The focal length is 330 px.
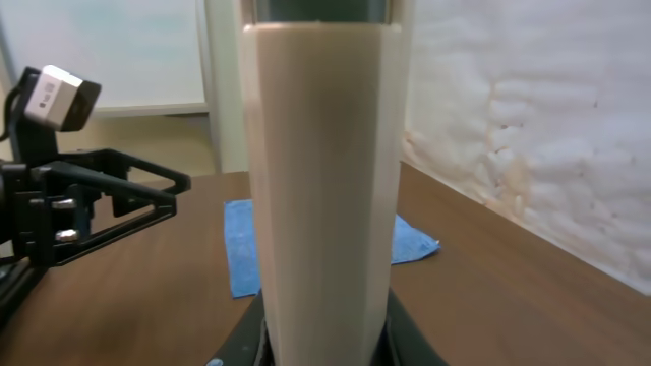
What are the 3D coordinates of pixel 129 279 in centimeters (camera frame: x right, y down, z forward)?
(-26.6, 13.0, 45.6)

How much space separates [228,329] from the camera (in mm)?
367

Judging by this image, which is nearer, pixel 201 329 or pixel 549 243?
pixel 201 329

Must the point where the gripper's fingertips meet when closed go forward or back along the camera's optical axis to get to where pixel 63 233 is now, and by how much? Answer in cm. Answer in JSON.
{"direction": "forward", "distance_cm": 12.6}

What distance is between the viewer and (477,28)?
0.64 meters

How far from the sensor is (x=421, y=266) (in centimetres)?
47.3

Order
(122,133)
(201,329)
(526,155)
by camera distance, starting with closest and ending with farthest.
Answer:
(201,329) < (526,155) < (122,133)

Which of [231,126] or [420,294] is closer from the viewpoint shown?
[420,294]

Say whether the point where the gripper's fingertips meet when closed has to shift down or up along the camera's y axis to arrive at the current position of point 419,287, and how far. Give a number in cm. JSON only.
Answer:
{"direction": "down", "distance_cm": 10.3}

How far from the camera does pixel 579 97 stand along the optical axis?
47.4 centimetres

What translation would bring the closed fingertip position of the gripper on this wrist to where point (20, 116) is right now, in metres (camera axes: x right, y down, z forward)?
(-0.221, -0.081, 0.142)

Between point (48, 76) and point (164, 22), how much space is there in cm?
116.3

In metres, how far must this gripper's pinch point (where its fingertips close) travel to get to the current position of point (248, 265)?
0.40

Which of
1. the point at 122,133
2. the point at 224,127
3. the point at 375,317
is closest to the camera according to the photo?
the point at 375,317

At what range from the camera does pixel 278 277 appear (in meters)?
0.06

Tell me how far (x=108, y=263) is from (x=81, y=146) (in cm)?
100.4

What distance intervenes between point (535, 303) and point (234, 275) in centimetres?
38.3

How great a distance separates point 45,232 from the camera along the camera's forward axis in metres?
0.22

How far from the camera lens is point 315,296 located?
0.201 ft

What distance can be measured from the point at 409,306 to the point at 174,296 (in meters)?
0.29

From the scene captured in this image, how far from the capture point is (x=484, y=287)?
16.94 inches

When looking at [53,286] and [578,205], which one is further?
[578,205]

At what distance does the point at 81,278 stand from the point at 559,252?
0.69 metres

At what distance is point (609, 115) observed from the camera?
0.44 metres

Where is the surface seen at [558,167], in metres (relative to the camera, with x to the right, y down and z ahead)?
(0.362, -0.027, 0.509)

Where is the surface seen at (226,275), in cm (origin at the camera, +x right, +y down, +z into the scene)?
(-13.4, 12.5, 46.1)

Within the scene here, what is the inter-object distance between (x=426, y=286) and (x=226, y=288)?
0.857 feet
